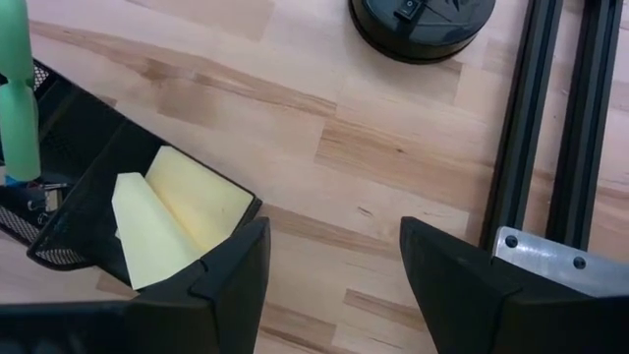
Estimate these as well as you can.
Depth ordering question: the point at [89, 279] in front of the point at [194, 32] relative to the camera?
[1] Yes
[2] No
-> 1
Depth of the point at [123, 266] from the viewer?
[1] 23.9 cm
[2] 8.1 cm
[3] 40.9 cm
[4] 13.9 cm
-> 1
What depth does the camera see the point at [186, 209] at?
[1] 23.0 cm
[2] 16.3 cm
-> 1
